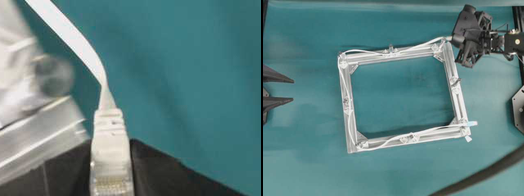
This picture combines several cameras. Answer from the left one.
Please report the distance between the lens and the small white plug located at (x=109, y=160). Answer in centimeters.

14.2 cm

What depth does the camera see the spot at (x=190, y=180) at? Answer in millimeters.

104 mm

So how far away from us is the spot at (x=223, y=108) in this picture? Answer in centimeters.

21.6 cm

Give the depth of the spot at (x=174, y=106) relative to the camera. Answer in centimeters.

21.3 cm

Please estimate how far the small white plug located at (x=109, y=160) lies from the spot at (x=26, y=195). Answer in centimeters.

5.1 cm

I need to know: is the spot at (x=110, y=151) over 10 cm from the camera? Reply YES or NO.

YES

